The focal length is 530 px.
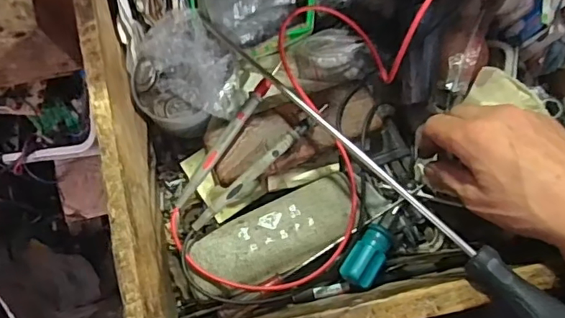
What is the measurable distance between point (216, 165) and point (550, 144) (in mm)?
247

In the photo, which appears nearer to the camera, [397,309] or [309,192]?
[397,309]

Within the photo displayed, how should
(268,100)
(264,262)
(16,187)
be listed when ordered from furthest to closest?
(16,187) > (268,100) > (264,262)

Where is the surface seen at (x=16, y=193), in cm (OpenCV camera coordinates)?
(-46.7, 6.2, 95.4)

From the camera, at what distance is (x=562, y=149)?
0.340 metres

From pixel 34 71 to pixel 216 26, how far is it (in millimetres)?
178

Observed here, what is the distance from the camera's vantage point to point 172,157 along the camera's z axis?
0.491 metres

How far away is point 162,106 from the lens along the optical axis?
17.21 inches

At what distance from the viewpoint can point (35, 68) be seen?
489 millimetres

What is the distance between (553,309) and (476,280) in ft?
0.160

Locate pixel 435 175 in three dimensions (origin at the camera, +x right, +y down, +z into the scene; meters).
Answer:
(0.122, 0.013, 0.414)

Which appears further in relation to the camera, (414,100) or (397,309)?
(414,100)

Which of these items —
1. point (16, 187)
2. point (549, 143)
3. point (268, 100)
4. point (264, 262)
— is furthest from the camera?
point (16, 187)

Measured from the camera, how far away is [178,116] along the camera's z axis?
1.444ft

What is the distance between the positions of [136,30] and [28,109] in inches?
18.60

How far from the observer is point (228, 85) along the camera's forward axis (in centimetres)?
43.3

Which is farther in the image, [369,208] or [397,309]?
[369,208]

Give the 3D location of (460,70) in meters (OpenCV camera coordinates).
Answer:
(0.149, -0.074, 0.439)

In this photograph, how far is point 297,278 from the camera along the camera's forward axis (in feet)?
1.364

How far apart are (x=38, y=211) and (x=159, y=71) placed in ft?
2.113

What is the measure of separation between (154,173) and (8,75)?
0.543ft

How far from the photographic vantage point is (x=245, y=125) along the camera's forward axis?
17.38 inches

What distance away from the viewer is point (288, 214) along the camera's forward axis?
430 mm
